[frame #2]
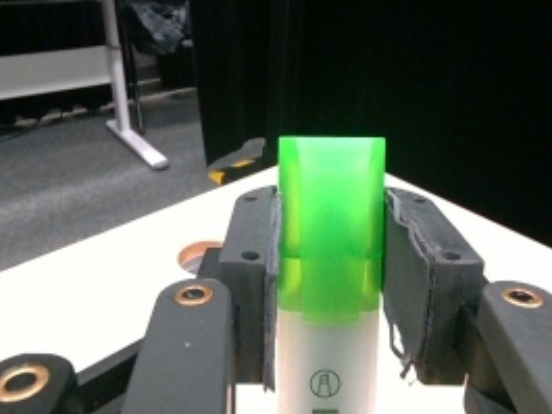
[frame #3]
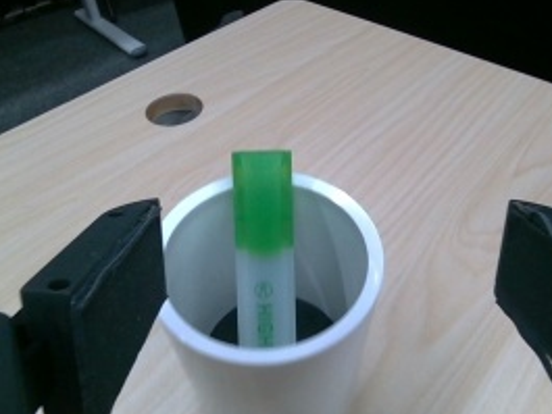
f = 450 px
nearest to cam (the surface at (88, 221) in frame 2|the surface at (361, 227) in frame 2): the surface at (361, 227) in frame 2
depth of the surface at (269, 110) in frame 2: 151 cm
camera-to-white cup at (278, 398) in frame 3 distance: 16 cm
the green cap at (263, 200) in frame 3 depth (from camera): 18 cm
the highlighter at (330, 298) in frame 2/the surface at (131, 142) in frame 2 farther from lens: the surface at (131, 142) in frame 2
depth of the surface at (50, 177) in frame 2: 164 cm
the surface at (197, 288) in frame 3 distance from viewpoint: 21 cm
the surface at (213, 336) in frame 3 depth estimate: 24 cm
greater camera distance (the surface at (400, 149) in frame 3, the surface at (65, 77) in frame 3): the surface at (65, 77) in frame 3
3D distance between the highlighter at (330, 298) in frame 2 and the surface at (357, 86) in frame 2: 114 cm
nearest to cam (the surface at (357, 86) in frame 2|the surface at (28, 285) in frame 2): the surface at (28, 285) in frame 2
